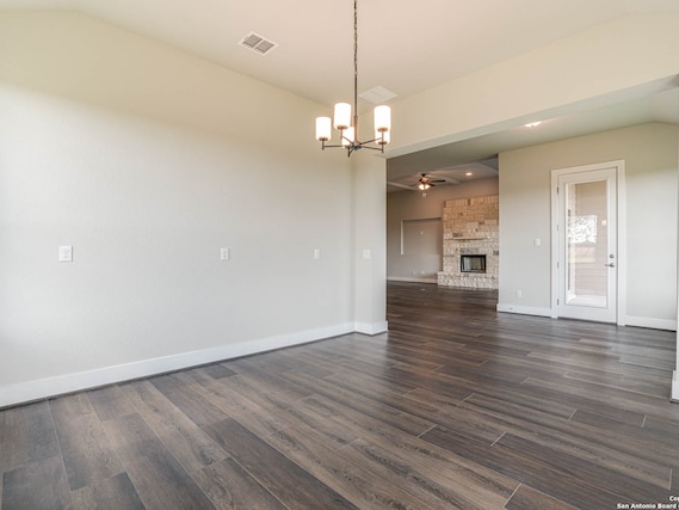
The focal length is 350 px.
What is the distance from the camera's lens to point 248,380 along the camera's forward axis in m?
3.03

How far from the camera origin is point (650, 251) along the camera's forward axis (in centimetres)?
504

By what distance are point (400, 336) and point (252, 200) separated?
101 inches

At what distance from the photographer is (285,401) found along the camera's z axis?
2.61m

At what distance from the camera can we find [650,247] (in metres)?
5.03

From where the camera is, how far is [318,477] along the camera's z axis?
5.66ft

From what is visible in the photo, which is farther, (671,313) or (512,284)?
(512,284)

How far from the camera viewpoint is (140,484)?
1.67m

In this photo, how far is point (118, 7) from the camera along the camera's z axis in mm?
2683

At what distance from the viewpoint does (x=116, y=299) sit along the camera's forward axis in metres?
2.92

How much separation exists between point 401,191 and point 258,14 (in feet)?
34.4

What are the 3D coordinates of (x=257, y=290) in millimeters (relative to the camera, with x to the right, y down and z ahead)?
(-914, 398, 3845)

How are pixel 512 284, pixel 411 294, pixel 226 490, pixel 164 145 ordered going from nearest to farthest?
pixel 226 490 < pixel 164 145 < pixel 512 284 < pixel 411 294

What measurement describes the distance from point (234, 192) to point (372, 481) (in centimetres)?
293

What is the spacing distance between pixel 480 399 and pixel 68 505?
252cm

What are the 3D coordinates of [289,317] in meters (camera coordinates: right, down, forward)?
(-0.60, 0.74, 4.15)

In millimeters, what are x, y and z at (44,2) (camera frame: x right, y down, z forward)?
(-2158, -1842, 2530)

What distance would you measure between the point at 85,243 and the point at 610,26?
457cm

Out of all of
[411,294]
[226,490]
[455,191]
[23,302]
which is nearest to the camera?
[226,490]

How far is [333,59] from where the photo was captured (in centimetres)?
340

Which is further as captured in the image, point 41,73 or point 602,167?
point 602,167

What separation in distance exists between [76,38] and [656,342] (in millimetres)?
6723

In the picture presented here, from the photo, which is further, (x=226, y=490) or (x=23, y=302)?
(x=23, y=302)
